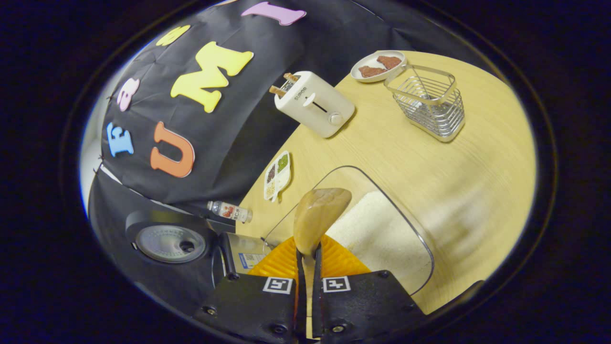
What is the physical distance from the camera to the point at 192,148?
589 mm

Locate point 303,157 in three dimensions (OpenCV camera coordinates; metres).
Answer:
(-0.008, -0.058, 0.454)

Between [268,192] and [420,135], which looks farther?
[268,192]

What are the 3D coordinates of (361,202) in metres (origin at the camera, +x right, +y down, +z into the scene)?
(0.093, 0.053, 0.245)

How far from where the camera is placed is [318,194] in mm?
97

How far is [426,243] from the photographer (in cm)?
13.2

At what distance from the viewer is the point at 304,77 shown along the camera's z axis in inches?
10.41

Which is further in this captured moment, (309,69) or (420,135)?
(309,69)

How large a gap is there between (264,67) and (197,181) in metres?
0.72

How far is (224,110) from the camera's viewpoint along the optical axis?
543 millimetres

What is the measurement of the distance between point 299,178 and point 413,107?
0.34m

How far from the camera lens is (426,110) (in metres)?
0.14

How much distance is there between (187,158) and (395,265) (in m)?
0.89

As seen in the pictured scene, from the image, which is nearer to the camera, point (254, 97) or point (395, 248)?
point (395, 248)

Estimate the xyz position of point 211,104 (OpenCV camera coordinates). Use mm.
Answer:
(-419, -353, 511)

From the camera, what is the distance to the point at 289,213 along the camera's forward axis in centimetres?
39.0

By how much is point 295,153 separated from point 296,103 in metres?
0.24

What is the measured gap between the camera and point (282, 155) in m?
0.54

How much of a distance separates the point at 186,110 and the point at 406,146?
82.1 centimetres

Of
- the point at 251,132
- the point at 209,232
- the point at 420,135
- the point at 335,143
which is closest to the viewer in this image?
the point at 420,135

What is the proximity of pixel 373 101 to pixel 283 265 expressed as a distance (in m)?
0.40

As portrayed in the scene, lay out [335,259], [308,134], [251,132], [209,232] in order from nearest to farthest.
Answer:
[335,259] < [209,232] < [308,134] < [251,132]

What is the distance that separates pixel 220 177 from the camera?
714 mm
